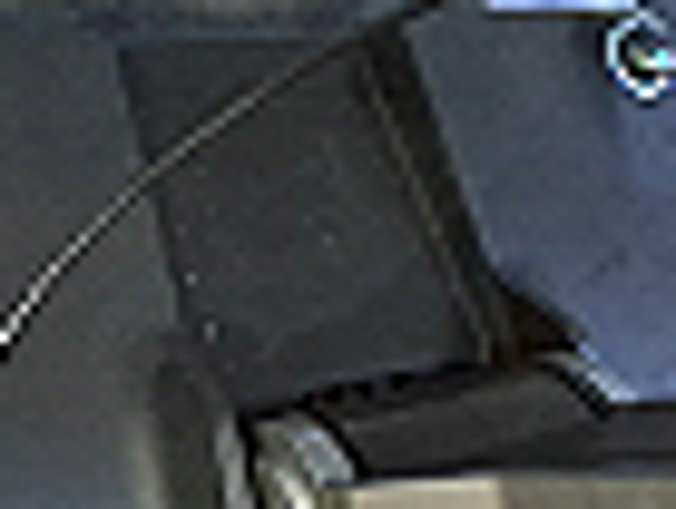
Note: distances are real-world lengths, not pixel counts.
The direct distance between the spot at pixel x=308, y=337 and the spot at pixel x=553, y=327 works out to 14.8 cm.
The depth at the spot at pixel x=475, y=230 is 53.9 cm.
The distance between the camera and the spot at pixel x=4, y=396 comes out to 39.5 cm.
The spot at pixel x=308, y=337 is at a depth of 49.5 cm.
